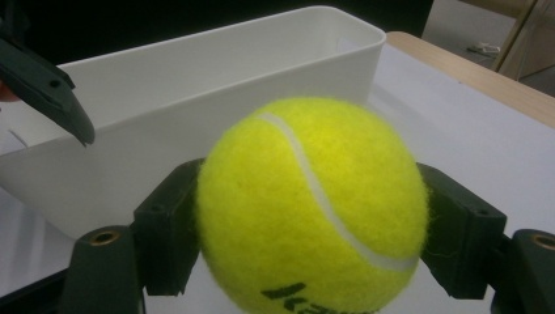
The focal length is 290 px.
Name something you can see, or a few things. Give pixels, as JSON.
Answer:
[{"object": "bin", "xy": [196, 92]}]

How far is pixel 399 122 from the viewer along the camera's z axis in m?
0.293

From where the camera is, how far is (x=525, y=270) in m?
0.052

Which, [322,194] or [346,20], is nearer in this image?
[322,194]

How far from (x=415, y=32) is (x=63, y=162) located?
1.458 meters

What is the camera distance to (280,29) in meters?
0.265

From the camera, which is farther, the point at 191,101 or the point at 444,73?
the point at 444,73

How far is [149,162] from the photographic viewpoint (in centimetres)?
18.4

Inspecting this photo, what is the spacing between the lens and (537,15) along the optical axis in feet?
4.050

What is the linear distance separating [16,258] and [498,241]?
28.4cm

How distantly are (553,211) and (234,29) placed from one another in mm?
289

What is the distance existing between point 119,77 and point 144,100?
2.5 cm

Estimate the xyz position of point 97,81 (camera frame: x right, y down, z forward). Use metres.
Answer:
(-0.140, -0.058, 0.220)

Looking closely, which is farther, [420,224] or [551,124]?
[551,124]

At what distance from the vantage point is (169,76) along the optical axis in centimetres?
24.2

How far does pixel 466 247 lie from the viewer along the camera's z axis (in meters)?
0.066

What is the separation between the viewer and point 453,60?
16.88 inches

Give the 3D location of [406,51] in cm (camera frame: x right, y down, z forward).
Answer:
(20.6, -16.8, 45.2)
